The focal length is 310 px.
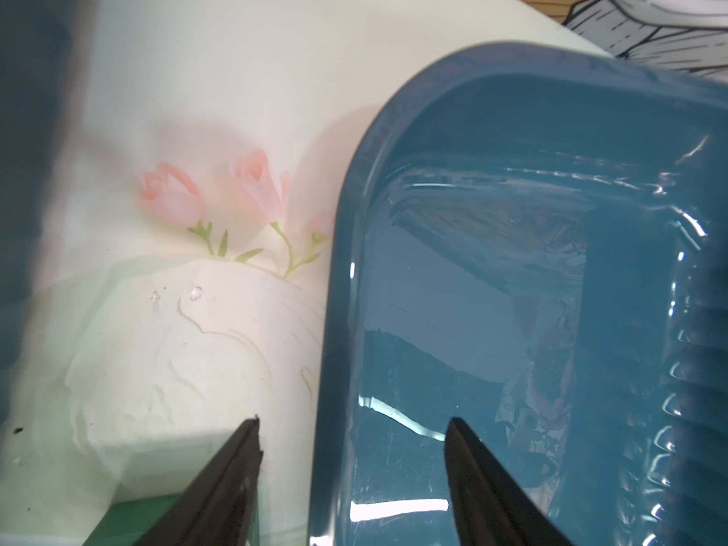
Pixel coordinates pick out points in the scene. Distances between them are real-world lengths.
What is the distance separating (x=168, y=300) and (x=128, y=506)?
89 mm

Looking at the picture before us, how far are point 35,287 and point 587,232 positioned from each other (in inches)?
10.30

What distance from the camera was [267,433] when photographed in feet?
0.497

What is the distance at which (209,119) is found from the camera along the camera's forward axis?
129 millimetres

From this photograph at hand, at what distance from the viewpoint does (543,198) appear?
0.160m

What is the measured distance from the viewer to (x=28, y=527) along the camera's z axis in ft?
0.432

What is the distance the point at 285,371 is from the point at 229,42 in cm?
14.1

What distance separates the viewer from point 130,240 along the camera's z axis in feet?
0.419

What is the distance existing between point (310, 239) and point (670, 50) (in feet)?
0.742

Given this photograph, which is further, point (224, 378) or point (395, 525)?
point (395, 525)

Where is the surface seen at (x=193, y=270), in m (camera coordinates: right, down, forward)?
(-0.076, -0.001, 0.135)

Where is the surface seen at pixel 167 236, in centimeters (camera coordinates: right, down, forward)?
(-8.6, -1.5, 13.1)

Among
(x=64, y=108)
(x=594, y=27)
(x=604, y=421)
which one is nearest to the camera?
(x=64, y=108)

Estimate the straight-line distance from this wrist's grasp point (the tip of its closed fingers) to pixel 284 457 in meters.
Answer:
0.079

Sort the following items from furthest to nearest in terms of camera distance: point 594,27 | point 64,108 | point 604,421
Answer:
point 604,421 > point 594,27 > point 64,108

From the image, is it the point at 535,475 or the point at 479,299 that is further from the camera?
the point at 535,475

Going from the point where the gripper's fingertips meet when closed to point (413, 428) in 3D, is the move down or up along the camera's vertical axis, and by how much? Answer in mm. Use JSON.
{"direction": "down", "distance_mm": 31}

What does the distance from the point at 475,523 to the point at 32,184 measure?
18.2cm

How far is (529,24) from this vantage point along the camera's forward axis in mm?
160

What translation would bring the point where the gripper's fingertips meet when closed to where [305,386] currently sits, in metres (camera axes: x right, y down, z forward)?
(-0.027, 0.005, 0.056)

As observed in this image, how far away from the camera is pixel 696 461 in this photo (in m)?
0.192

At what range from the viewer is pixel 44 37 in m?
0.109

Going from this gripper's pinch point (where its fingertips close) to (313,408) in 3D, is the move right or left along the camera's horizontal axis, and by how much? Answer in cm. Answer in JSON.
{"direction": "left", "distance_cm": 2.3}

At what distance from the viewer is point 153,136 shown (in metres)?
0.125

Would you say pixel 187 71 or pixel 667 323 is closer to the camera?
pixel 187 71

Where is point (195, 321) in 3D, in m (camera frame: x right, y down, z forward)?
(-0.076, 0.020, 0.138)

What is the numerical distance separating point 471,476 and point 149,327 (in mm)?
136
